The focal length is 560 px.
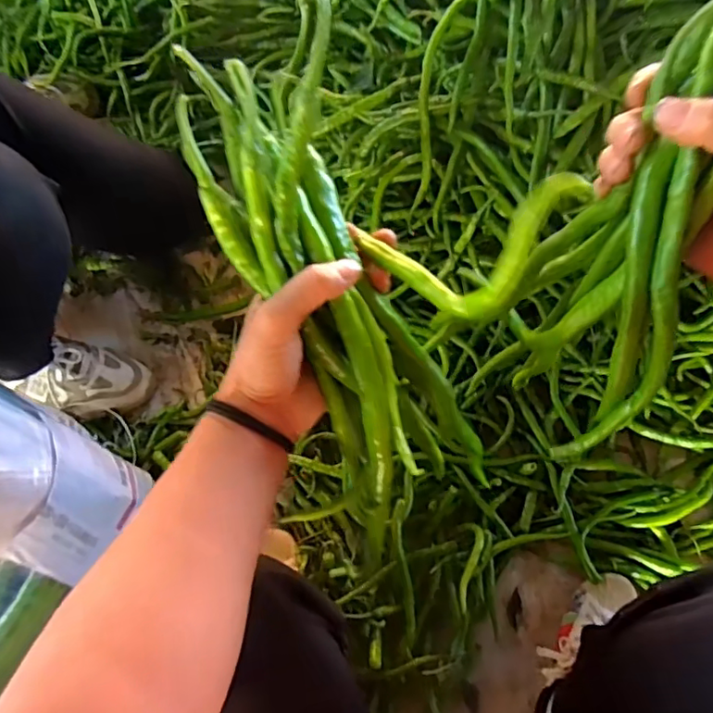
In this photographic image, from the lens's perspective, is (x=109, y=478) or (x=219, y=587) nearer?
(x=219, y=587)

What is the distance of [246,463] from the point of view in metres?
0.302

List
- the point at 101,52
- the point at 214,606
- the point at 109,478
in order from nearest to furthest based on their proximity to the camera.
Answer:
the point at 214,606 → the point at 109,478 → the point at 101,52

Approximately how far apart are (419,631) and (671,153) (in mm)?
606

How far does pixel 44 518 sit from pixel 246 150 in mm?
360

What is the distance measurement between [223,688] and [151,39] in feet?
3.630

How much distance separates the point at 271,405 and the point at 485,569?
0.504 meters

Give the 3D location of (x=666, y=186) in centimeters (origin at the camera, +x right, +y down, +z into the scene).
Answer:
(15.9, -8.6, 29.0)

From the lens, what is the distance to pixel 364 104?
31.73 inches

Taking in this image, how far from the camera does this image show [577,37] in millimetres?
655

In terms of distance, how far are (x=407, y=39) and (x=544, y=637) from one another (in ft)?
2.812

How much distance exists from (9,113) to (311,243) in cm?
61.2

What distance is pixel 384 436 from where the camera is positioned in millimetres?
327

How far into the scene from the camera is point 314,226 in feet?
1.075

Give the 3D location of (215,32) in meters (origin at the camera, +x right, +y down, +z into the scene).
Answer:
(-0.240, -0.550, 1.016)

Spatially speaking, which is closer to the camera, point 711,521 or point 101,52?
point 711,521

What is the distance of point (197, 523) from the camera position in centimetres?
27.2

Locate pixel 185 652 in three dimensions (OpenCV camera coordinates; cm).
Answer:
(-7.6, 13.3, 24.6)

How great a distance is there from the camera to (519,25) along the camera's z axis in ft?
1.975

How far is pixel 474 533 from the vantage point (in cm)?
71.7

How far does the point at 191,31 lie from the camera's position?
40.15 inches

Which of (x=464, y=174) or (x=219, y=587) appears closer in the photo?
(x=219, y=587)

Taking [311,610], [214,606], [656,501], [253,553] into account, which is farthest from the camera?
[656,501]
